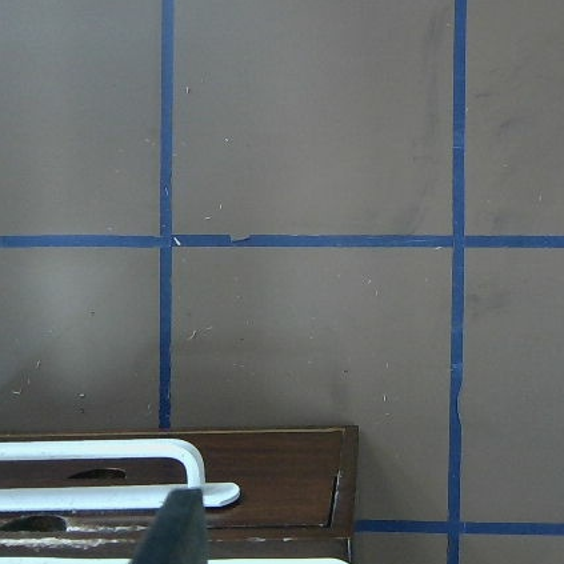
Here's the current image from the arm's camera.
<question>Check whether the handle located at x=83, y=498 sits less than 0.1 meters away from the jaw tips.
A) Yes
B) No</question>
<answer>B</answer>
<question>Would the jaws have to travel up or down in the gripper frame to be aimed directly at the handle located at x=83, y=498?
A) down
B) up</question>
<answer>A</answer>
